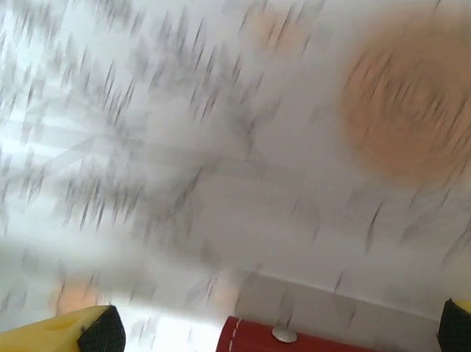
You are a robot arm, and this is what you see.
1. Would the tool's pointing direction hit within 0.9 inches of the small round stud seen at (284, 335)? Return JSON.
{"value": true}
